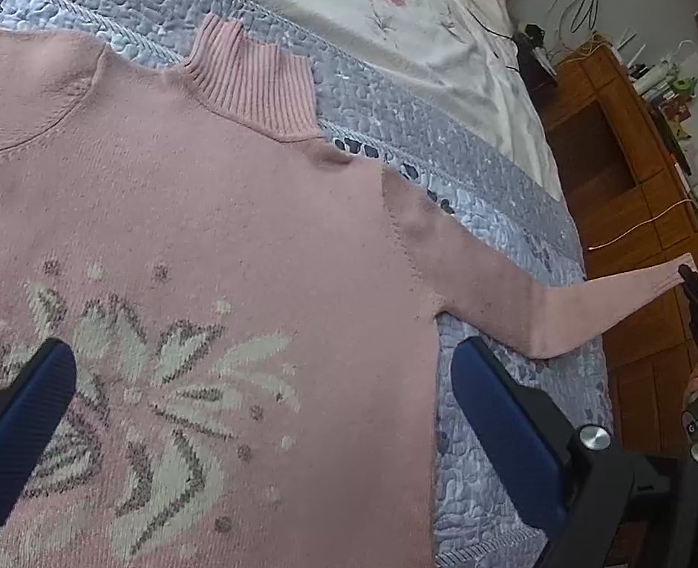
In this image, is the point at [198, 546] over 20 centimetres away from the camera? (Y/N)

Y.

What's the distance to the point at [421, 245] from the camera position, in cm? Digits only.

54

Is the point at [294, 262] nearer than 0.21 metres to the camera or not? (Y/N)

N.

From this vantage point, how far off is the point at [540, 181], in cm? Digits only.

93

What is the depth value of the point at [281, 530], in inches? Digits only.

12

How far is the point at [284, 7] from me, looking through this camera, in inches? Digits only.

22

